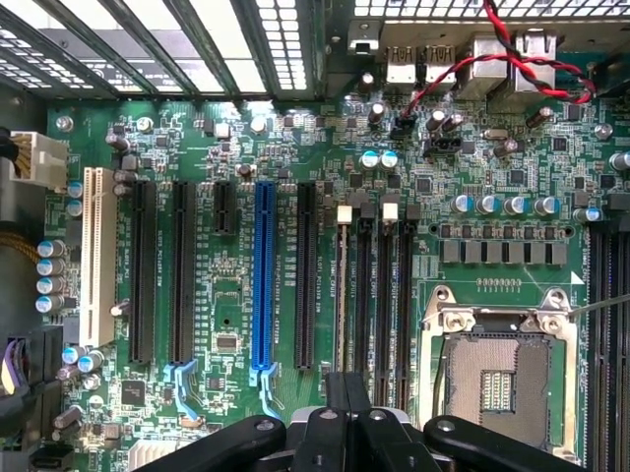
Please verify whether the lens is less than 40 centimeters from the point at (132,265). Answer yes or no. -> Yes.
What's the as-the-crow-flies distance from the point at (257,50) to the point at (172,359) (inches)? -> 5.7 inches.
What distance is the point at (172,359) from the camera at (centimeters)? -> 18.8 centimeters.
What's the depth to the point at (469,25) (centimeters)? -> 16.0 centimeters.
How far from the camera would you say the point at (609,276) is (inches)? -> 7.5 inches.
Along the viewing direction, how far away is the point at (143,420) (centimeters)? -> 19.8 centimeters.
